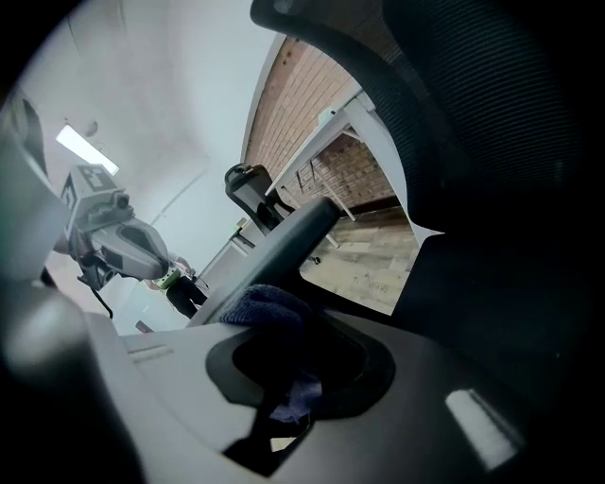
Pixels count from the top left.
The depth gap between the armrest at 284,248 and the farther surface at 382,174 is 81.7 cm.
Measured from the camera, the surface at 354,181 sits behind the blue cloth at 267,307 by 106.3 cm.
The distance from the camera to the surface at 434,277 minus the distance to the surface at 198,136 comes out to -161.2 cm.
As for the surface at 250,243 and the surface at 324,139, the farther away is the surface at 250,243.
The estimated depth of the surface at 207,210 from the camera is 244.8 cm.
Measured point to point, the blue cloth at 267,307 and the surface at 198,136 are 307.9 cm apart.
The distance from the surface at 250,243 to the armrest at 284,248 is 123.5 cm.
